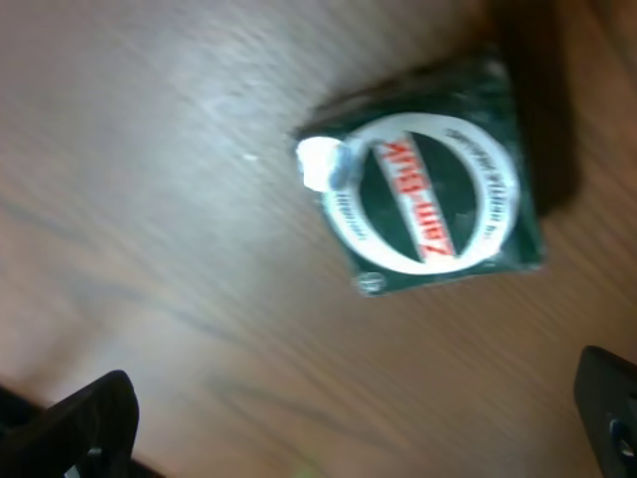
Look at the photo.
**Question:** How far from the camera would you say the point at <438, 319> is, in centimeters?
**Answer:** 18.3

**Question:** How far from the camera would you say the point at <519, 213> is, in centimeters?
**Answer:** 12.0

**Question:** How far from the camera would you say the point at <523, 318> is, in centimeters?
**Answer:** 17.1

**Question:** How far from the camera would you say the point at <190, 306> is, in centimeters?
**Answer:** 21.9

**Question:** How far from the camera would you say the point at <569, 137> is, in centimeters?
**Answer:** 12.7

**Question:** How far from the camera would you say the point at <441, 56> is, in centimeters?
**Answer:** 12.4

